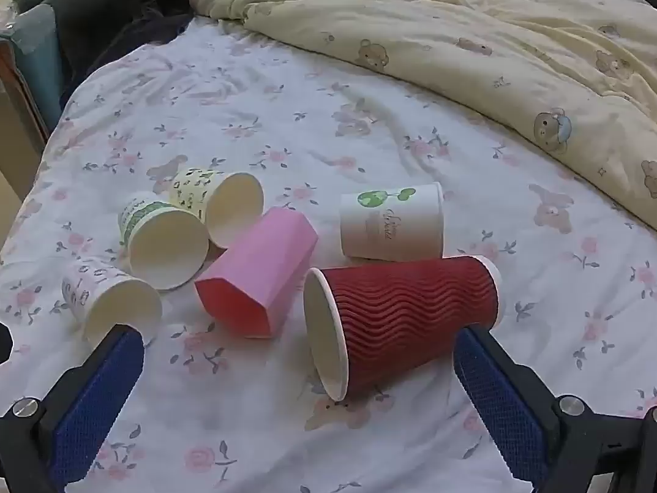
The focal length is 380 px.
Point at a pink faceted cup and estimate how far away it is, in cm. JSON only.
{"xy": [261, 272], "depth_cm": 26.0}
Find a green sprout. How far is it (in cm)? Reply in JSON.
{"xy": [373, 198], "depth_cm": 29.7}
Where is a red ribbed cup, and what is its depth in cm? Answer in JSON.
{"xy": [405, 321], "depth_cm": 20.7}
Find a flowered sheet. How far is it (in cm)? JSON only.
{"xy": [251, 462], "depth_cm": 21.0}
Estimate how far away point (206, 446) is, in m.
0.221
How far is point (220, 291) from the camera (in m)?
0.258
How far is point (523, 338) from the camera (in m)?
0.240
